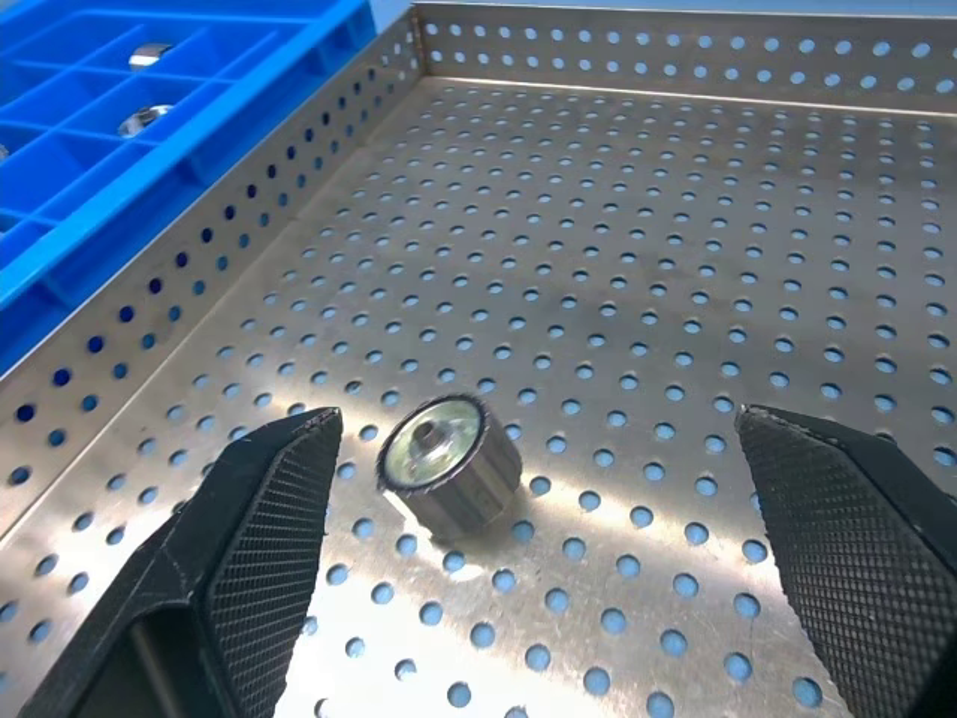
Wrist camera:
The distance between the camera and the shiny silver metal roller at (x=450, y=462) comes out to 15.8 centimetres.
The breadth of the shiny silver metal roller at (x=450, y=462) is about 3.9 centimetres.
